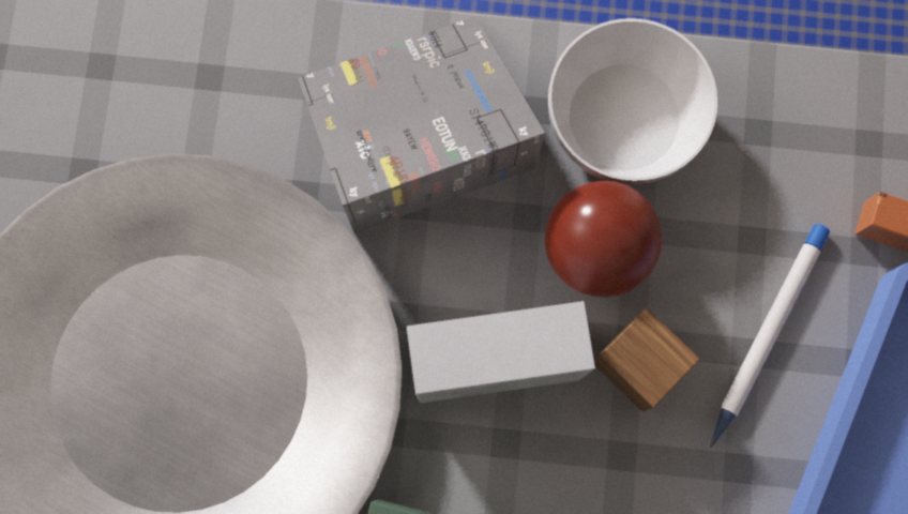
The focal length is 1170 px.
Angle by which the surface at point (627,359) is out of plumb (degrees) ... 90
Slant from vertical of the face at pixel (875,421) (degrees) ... 90
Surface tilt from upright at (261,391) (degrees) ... 90
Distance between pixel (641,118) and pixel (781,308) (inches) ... 5
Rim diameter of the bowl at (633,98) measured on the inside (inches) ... 3
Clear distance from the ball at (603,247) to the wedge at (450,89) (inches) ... 1
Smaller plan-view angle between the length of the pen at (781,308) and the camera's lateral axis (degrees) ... 61
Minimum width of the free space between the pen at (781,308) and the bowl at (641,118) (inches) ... 3
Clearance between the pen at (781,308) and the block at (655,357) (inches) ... 1
